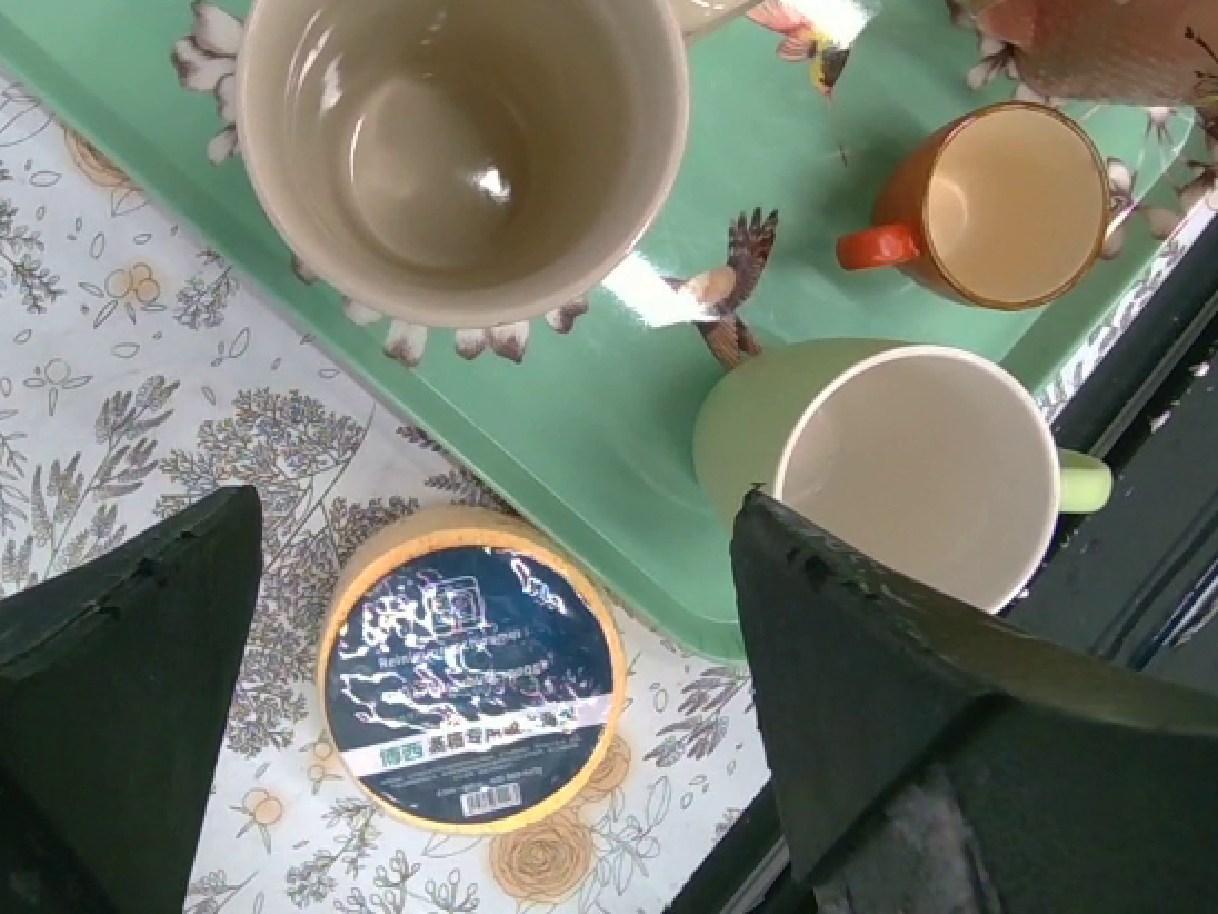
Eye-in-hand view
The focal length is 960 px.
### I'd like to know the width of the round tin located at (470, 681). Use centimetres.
10cm

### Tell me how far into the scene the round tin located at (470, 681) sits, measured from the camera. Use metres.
0.31m

